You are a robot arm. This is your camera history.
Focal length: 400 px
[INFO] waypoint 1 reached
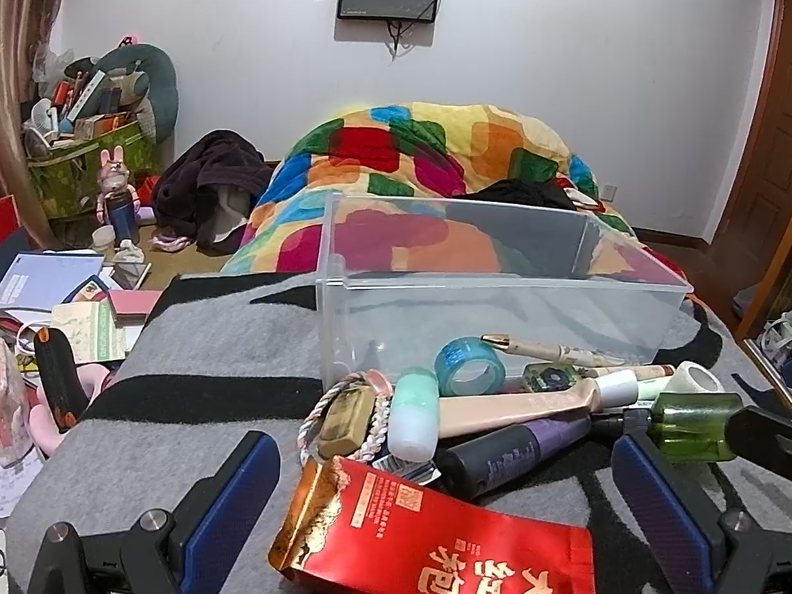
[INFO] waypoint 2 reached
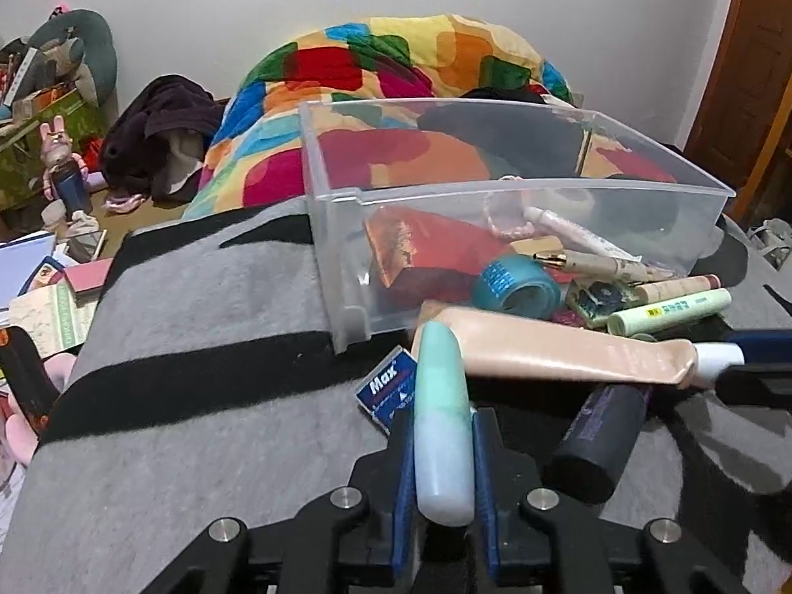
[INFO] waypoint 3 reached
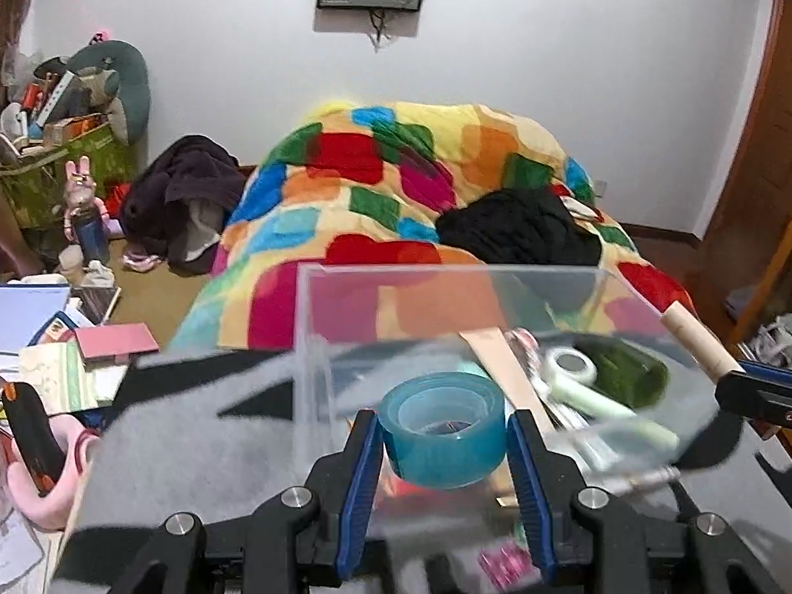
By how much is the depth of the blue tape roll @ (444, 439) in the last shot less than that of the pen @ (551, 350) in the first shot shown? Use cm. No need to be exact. 14 cm
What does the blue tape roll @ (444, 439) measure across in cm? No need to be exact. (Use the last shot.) About 4 cm
